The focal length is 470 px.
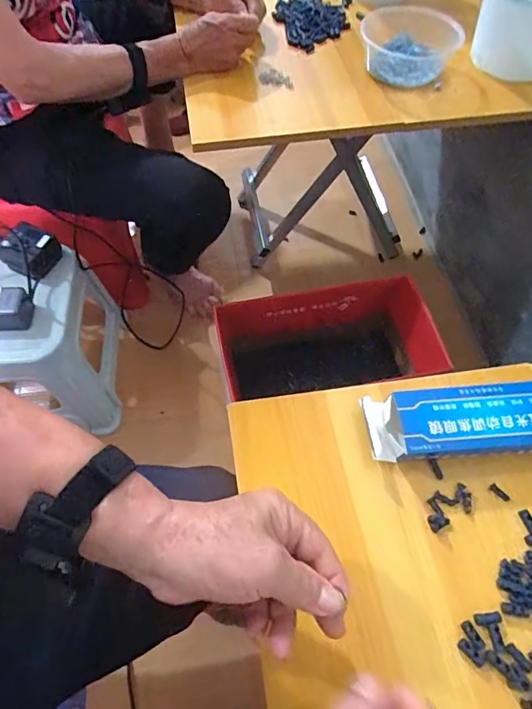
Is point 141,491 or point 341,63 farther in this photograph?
point 341,63

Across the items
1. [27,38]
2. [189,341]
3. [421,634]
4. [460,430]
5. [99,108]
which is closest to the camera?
[421,634]

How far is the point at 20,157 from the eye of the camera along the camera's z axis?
30.25 inches

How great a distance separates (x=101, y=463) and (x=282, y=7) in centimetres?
86.6

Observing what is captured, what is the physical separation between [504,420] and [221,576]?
0.272 metres

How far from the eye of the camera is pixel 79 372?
0.867 meters

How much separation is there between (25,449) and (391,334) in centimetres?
81.4

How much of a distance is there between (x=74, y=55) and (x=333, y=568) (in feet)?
2.404

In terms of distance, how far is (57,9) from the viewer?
71.5cm

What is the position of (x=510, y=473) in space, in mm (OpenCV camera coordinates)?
(208, 101, 416)

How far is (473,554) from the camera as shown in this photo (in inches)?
15.02

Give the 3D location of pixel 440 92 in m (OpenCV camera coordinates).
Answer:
(0.264, -0.397, 0.708)

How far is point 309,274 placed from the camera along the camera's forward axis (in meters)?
1.236

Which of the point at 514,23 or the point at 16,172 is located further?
the point at 16,172

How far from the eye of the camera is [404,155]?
3.918 feet

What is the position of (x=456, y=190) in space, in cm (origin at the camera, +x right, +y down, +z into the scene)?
(47.8, -41.7, 119.3)

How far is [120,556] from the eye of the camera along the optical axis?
0.895ft

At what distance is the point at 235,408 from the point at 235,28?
0.588m

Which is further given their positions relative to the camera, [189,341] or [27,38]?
[189,341]

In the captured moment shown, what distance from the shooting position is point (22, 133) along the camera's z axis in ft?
2.425

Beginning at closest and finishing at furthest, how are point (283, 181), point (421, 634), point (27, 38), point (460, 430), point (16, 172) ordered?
point (421, 634) → point (460, 430) → point (27, 38) → point (16, 172) → point (283, 181)

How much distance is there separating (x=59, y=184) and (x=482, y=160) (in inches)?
37.37

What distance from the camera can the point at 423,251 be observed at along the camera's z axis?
121.6cm
